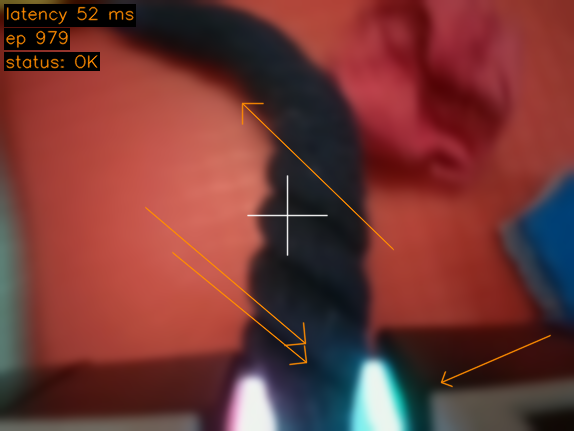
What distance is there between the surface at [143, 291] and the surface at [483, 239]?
Roughly 105mm in a straight line.
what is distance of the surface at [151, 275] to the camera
The depth is 134mm.
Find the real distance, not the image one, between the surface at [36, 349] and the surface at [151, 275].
It's about 43mm.
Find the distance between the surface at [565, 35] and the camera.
132mm.
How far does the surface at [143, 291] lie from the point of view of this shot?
It's about 134mm away.
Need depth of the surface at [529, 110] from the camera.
It's 131mm away.
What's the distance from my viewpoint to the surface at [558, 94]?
Around 131mm.
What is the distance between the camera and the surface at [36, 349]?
134mm or so.
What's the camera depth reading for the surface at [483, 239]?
Depth: 129mm.
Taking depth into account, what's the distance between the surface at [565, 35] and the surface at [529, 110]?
30mm or so.
